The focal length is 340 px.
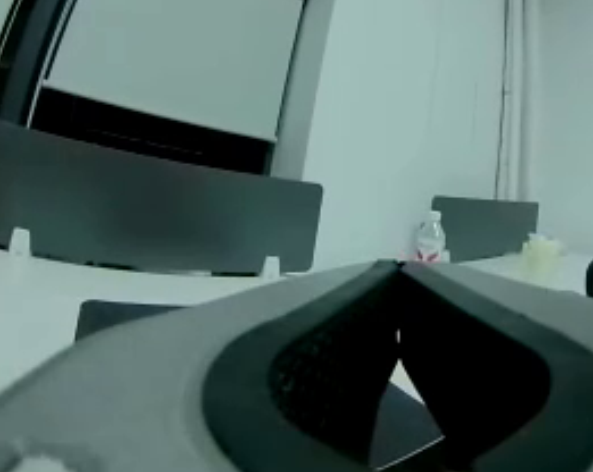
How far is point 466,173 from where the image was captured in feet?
4.386

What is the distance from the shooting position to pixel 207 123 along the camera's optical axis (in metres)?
1.011

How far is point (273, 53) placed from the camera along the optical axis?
1034mm

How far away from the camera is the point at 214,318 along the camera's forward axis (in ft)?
0.282

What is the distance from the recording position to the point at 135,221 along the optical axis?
0.755m

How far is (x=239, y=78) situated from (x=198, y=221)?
1.604ft

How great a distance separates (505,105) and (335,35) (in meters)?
1.046

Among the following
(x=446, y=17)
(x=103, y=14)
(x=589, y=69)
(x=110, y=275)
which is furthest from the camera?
(x=589, y=69)

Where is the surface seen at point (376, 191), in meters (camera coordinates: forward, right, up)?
(1.103, 0.253, 0.136)

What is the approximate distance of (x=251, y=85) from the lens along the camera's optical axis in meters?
1.033

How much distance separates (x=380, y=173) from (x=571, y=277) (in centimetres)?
81.1

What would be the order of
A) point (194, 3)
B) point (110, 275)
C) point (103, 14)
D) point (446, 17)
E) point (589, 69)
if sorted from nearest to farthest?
1. point (110, 275)
2. point (103, 14)
3. point (194, 3)
4. point (446, 17)
5. point (589, 69)

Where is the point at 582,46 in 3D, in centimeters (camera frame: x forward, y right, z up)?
(120.0, 150.1, 89.6)

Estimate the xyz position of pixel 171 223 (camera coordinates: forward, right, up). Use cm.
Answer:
(78.8, -27.2, 1.8)

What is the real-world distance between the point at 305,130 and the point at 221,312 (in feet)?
3.067

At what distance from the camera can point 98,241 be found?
0.737m

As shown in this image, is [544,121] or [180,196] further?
[544,121]

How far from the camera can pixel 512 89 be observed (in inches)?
53.79

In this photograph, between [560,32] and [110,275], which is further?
[560,32]

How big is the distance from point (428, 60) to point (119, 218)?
1.120m

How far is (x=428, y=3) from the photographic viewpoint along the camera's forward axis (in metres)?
1.043

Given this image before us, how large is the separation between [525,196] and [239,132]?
4.558 ft

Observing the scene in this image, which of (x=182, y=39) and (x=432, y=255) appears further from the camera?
(x=182, y=39)
